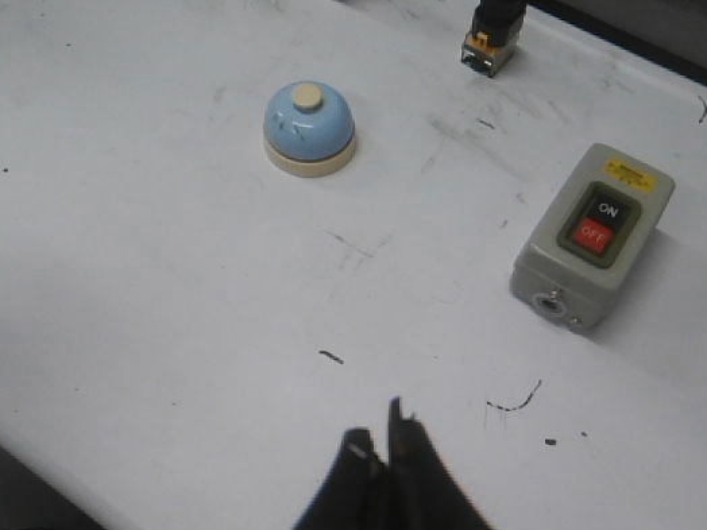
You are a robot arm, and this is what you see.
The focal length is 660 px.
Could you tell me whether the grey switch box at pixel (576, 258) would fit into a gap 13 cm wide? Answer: Yes.
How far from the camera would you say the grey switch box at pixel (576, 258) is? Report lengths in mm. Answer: It's about 364 mm away.
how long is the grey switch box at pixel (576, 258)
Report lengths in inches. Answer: Probably 4.2 in.
